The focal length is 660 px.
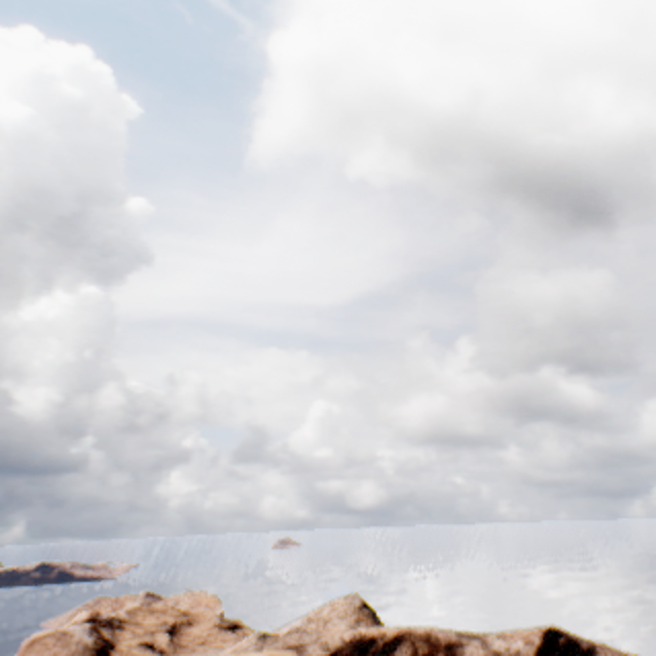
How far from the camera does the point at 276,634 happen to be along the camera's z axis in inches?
1838

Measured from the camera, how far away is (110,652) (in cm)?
4416

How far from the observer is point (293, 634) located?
47658 mm

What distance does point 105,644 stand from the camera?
4476 cm

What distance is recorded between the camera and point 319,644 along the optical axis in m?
43.9

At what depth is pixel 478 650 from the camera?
142 ft

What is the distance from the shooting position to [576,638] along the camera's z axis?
43836mm

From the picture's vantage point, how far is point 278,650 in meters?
40.9
